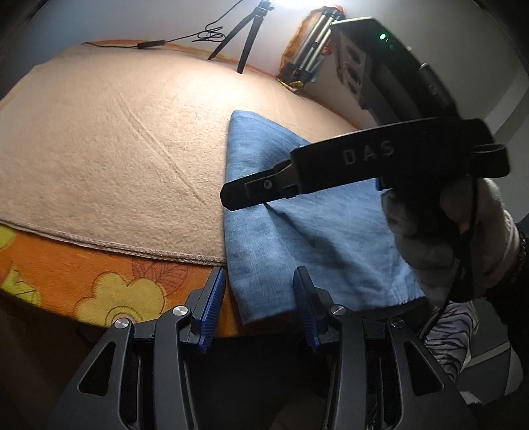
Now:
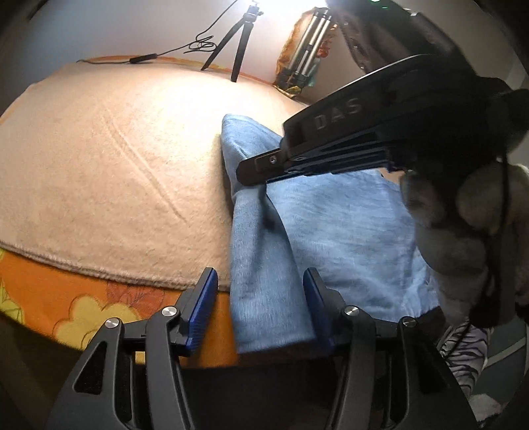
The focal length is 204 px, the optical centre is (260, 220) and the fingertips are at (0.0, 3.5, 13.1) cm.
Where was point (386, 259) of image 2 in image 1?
[377, 248]
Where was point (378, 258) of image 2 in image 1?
[370, 247]
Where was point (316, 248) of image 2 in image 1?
[315, 233]
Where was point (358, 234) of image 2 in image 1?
[353, 223]
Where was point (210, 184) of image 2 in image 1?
[224, 171]
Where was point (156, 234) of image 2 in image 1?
[179, 215]
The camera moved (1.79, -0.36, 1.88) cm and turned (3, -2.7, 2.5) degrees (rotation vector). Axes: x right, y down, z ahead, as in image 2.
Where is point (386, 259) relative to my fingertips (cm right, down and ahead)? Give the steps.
Match in image 1: (377, 248)
Lens distortion: too large to triangulate
Depth ≈ 19.5 cm
Right of the camera ≈ 14.2 cm
Down from the camera ≈ 4.4 cm
Offset = (right, down, depth) - fingertips = (14.2, 4.4, 19.5) - (0.0, 3.5, 13.1) = (14.2, 0.9, 6.4) cm
Between the fingers? no
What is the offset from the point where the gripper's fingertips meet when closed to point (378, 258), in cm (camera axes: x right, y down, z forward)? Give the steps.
Match in image 1: (370, 247)
Lens distortion: too large to triangulate
Depth ≈ 19.1 cm
Right of the camera ≈ 12.8 cm
Down from the camera ≈ 4.2 cm
Offset = (right, down, depth) - fingertips = (12.8, 4.2, 19.1) - (0.0, 3.5, 13.1) = (12.8, 0.7, 6.0) cm
Between the fingers? no
